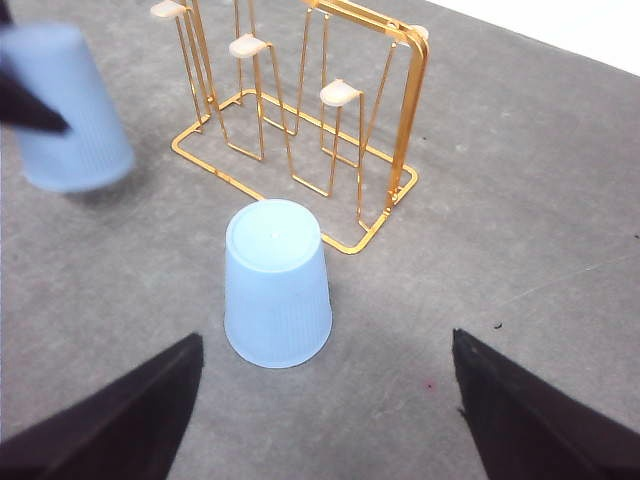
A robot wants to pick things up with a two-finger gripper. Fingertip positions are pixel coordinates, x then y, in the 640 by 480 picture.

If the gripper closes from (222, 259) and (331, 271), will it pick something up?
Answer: Yes

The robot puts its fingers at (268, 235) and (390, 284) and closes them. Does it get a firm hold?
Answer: No

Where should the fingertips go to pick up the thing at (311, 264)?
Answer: [[211, 278], [338, 269]]

